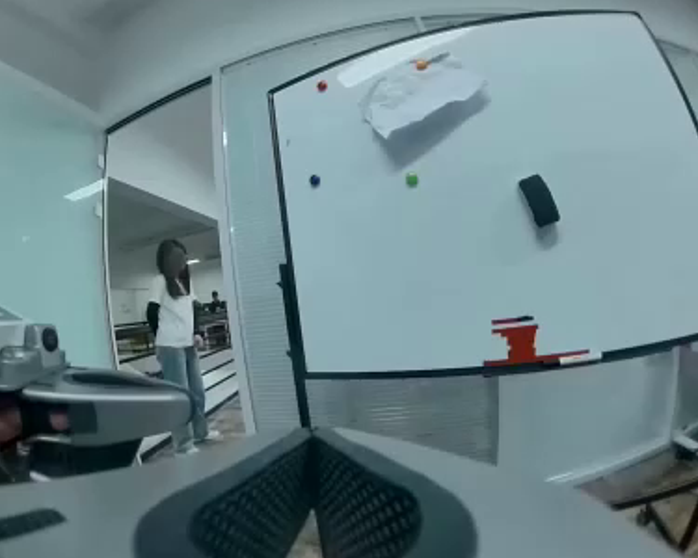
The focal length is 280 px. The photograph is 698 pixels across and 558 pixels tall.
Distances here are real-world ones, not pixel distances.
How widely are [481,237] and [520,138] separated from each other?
0.863 feet

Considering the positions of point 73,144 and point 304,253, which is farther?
point 73,144

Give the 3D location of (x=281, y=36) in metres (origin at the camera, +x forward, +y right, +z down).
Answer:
(1.269, -0.334, -1.373)

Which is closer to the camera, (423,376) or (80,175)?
(423,376)

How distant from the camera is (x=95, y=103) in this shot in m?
1.259

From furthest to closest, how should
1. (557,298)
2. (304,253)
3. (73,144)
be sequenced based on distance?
1. (73,144)
2. (304,253)
3. (557,298)

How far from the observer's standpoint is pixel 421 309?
653 millimetres

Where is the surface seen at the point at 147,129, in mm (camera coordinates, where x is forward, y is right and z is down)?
(1558, -1390, -1092)

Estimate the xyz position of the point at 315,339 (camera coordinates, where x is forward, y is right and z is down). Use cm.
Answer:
(73.1, -8.8, 16.2)

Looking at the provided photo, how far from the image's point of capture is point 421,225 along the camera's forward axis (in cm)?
66.1

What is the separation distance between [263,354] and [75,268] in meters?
1.179

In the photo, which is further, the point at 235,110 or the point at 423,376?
the point at 235,110

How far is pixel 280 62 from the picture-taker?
4.189ft

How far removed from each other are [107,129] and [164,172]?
2.202ft

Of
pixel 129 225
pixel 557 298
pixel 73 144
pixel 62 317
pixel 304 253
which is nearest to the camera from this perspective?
pixel 557 298

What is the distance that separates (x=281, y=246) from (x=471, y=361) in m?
0.871

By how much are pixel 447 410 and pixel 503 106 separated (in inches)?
42.82

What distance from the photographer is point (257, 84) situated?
129.2 cm

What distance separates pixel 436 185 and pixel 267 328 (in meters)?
0.882

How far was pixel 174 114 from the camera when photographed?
151.5 centimetres

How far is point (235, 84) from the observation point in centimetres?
132.6

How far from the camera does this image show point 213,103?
1.305 metres

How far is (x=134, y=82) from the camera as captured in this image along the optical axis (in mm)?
1268
